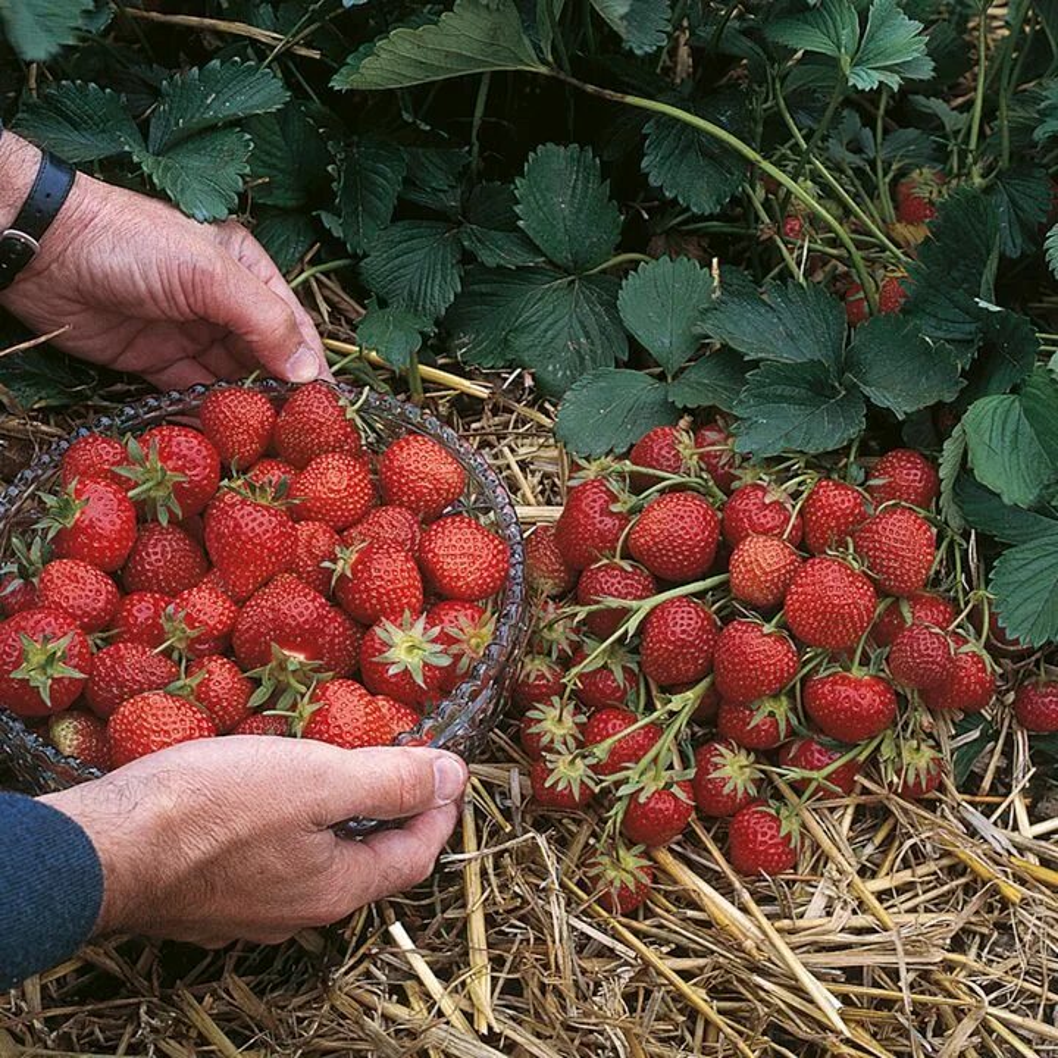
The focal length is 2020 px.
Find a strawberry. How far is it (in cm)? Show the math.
Position in the image: (249, 541)
Edge pixels: (235, 491), (259, 587)
Size in pixels = sqrt((259 - 235)^2 + (587 - 491)^2) = 99 px
Real size ≈ 4.7 cm
Distance from the camera = focal length * real size / size in pixels = 2020 * 4.7 / 99 = 95.9 cm
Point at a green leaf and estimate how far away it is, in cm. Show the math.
Position in the image: (778, 321)
Edge pixels: (711, 304), (844, 337)
Size in pixels = sqrt((844 - 711)^2 + (337 - 304)^2) = 137 px
Real size ≈ 7.2 cm
Distance from the camera = focal length * real size / size in pixels = 2020 * 7.2 / 137 = 106.2 cm
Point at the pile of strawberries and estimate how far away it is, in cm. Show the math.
Position in the image: (745, 647)
Edge pixels: (520, 704), (983, 598)
Size in pixels = sqrt((983 - 520)^2 + (704 - 598)^2) = 475 px
Real size ≈ 23.6 cm
Distance from the camera = focal length * real size / size in pixels = 2020 * 23.6 / 475 = 100.4 cm
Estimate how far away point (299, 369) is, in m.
1.092
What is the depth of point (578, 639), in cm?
102.2
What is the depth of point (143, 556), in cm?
98.7
